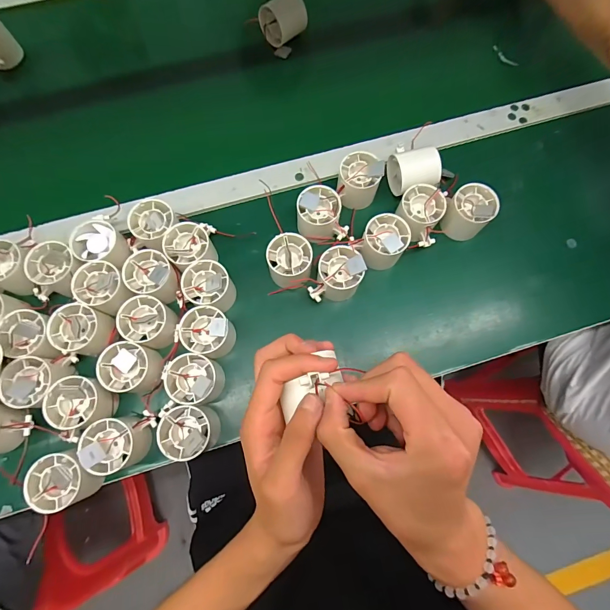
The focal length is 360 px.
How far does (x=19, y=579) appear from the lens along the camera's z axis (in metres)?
0.543

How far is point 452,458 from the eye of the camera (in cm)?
19.1

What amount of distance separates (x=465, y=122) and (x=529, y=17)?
341 mm

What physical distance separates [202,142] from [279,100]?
0.250m

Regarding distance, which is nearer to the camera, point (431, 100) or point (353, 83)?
point (431, 100)

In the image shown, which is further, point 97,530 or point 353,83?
point 97,530

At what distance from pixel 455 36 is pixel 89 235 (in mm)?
854

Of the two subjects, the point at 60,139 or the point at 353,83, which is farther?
the point at 353,83

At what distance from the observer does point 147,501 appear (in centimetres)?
96.6

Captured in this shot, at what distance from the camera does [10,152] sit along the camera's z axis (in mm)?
679

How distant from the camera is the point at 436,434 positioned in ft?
0.652

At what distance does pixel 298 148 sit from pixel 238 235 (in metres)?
0.724

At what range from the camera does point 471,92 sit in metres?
0.803

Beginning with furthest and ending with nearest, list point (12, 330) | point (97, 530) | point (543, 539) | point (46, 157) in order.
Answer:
point (543, 539)
point (97, 530)
point (46, 157)
point (12, 330)

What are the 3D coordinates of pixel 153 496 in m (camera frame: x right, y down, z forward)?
(-0.442, 0.560, 1.038)

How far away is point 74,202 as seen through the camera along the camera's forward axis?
82.1 centimetres

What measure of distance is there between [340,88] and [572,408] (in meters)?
0.927

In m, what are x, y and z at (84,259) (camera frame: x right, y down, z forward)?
(-0.255, -0.052, 0.411)

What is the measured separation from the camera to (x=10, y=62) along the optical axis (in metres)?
0.539

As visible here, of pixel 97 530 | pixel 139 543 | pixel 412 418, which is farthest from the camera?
pixel 97 530

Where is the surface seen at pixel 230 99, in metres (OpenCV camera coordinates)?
(-0.208, -0.574, 0.992)

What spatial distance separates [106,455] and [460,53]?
39.07 inches

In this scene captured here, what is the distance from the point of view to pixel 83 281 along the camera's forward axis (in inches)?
16.11
